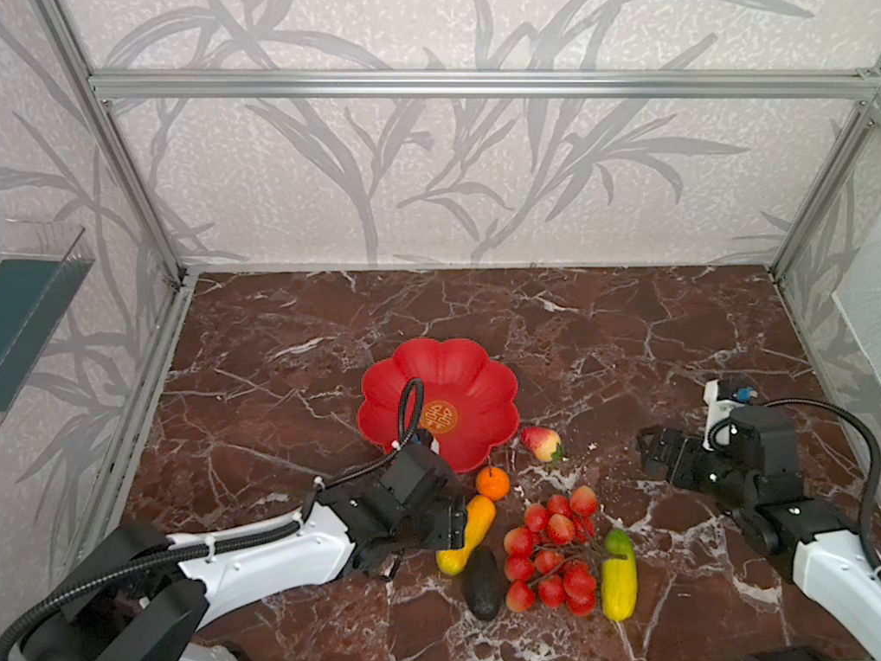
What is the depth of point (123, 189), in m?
1.08
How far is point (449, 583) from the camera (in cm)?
85.8
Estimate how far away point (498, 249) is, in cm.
125.3
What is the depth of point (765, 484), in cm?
65.7
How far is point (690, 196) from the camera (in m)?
1.17
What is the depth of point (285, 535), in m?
0.55
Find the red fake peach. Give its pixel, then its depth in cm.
(546, 444), 94.9 cm
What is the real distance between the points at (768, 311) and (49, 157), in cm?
120.9
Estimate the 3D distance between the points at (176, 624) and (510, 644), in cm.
51.0
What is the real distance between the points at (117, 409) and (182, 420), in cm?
14.6
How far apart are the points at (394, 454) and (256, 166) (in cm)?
64.0
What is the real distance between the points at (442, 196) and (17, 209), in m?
0.65
